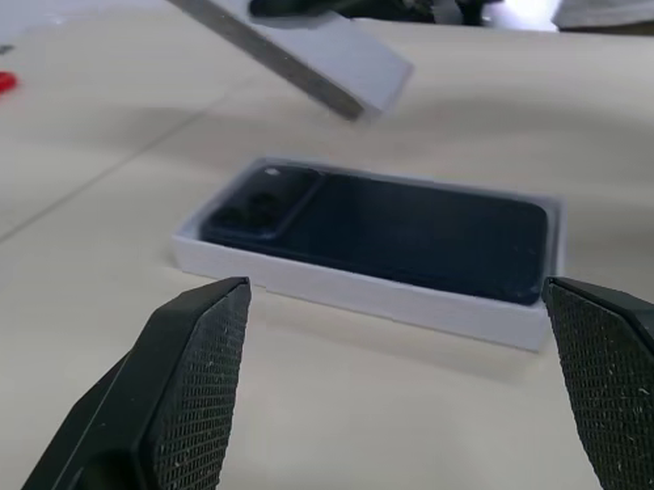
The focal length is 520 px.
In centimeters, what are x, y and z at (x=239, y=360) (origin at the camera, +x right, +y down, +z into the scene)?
(-1.6, 2.2, 9.7)

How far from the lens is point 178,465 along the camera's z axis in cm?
6.6

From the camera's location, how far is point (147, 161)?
36.6cm

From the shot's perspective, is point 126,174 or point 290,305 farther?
point 126,174

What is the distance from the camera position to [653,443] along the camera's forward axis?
0.065 meters

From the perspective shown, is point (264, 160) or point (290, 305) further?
point (264, 160)

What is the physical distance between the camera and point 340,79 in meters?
0.235

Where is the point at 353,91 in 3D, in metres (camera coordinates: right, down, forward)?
(0.012, -0.071, 0.237)

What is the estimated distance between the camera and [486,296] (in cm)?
20.4

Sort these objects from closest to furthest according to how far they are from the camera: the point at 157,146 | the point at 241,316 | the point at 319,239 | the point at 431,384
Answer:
the point at 241,316 < the point at 431,384 < the point at 319,239 < the point at 157,146

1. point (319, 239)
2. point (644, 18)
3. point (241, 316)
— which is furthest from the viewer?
point (644, 18)

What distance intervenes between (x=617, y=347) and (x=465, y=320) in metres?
0.135

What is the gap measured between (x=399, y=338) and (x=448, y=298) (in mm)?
27

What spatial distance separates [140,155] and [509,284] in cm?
27.9

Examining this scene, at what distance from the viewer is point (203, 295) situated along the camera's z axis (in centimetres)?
9.1

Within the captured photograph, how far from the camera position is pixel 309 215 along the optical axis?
25.9cm

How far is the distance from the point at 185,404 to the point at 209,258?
0.614 ft

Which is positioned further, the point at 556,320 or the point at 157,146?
the point at 157,146

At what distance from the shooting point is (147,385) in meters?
0.065

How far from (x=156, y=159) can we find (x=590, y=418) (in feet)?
1.118

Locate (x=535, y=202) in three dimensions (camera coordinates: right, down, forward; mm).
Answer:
(107, -22, 260)

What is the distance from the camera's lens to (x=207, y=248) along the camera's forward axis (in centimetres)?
24.7
